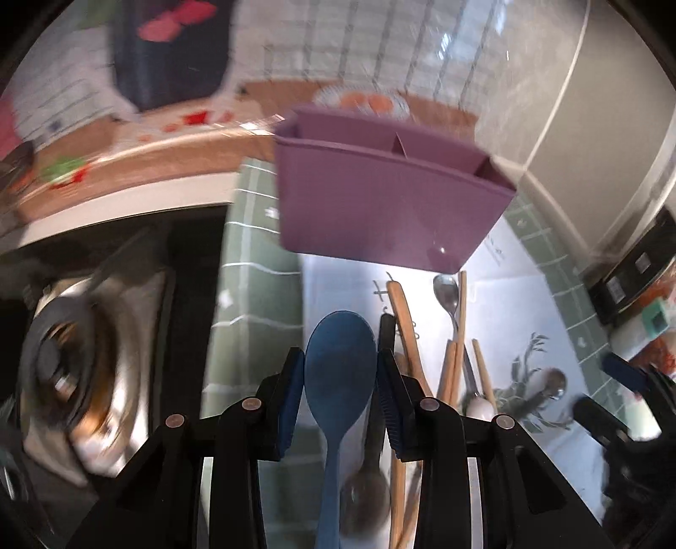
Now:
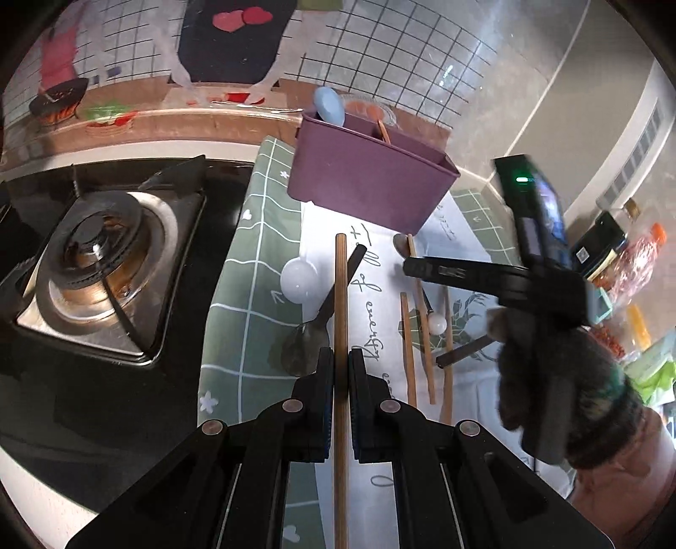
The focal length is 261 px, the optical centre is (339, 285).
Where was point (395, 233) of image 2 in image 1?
[435, 275]
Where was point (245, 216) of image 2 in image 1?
[223, 302]
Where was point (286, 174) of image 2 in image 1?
[275, 212]
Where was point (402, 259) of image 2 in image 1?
[449, 317]
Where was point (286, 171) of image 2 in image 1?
[275, 208]
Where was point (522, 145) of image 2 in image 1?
[559, 122]
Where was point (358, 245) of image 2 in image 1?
[384, 315]
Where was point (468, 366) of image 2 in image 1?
hidden
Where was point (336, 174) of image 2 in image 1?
[340, 214]
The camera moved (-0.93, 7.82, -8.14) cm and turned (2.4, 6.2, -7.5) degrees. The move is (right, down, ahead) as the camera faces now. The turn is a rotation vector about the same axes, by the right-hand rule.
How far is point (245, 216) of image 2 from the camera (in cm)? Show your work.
Match in image 1: (223, 302)
Lens distortion: too large to triangulate
Estimated depth ≈ 24.7 cm
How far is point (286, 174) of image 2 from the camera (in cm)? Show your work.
Match in image 1: (275, 212)
Lens distortion: too large to triangulate
Estimated depth ≈ 32.3 cm
